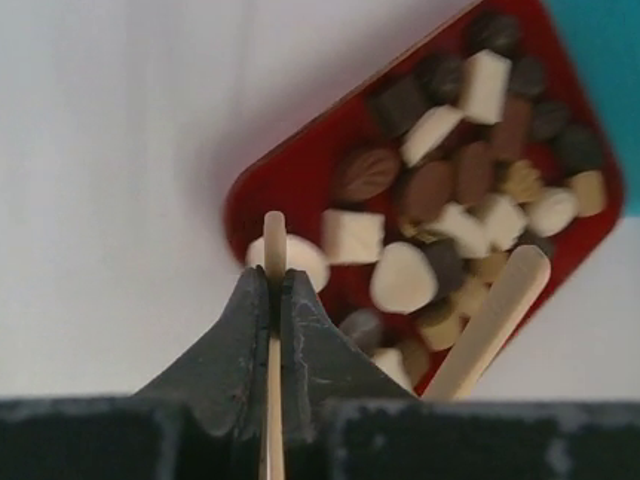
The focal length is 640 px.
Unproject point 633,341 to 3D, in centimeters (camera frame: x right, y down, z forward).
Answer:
(21.2, 6.8, 44.9)

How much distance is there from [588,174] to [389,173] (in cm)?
15.2

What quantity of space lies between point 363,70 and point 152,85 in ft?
0.372

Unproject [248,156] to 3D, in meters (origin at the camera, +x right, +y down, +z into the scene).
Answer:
(-0.035, -0.040, 0.304)

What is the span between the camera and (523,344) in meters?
0.397

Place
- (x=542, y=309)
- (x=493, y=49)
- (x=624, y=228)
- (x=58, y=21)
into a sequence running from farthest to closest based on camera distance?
(x=624, y=228)
(x=542, y=309)
(x=493, y=49)
(x=58, y=21)

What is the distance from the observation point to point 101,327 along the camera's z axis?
0.272m

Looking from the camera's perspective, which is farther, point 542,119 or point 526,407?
point 542,119

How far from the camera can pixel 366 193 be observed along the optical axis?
31.9 cm

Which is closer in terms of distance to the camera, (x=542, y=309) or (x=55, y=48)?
(x=55, y=48)

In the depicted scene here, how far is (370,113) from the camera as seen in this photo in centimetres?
32.8

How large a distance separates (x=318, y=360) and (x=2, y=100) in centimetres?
21.6

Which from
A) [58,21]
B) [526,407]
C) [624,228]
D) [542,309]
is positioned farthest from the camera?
[624,228]

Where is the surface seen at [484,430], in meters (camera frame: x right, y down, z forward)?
(0.008, 0.010, 0.034)

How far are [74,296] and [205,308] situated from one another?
59mm

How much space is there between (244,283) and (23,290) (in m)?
0.162

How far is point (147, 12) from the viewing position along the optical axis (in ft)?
0.907

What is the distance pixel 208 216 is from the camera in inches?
11.60

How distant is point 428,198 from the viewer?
334mm

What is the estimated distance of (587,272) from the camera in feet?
1.393

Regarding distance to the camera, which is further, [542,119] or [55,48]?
[542,119]

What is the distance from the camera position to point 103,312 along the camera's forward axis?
27.3 cm

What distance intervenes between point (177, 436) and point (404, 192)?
0.982 ft
